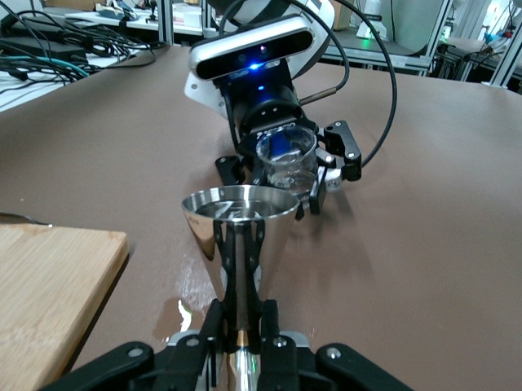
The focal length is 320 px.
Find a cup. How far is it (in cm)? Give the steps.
Location: (285, 150)
Edges: (263, 162), (316, 162)
Size in the image = 316 - 263 = 53 px
True size ≈ 4.6 cm
Depth = focal length · true size / size in the image = 320 · 4.6 / 53 = 27.8 cm
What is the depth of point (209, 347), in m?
0.121
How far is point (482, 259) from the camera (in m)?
0.297
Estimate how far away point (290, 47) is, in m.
0.250
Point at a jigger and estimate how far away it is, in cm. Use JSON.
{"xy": [240, 224], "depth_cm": 10.6}
